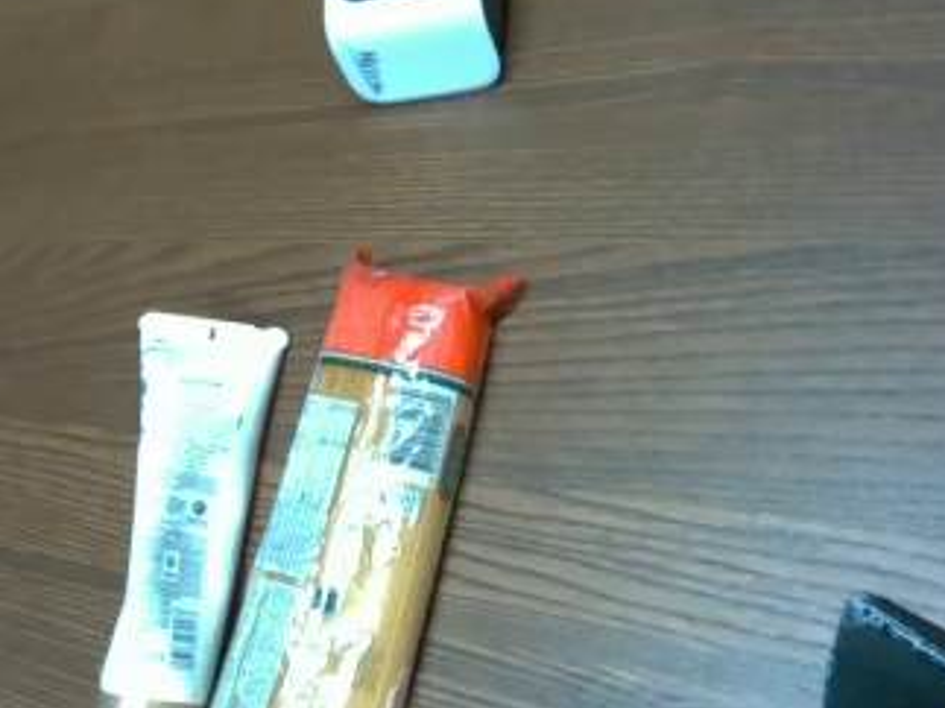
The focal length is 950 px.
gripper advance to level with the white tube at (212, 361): 0.340 metres
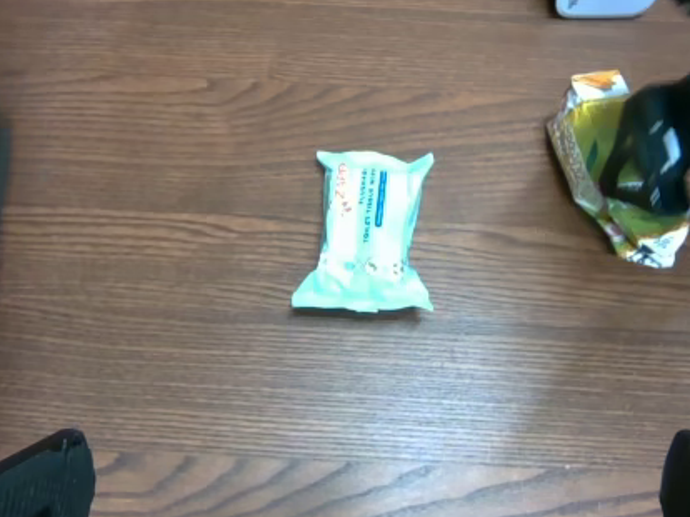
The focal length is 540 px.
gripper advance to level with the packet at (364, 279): 0.232 metres
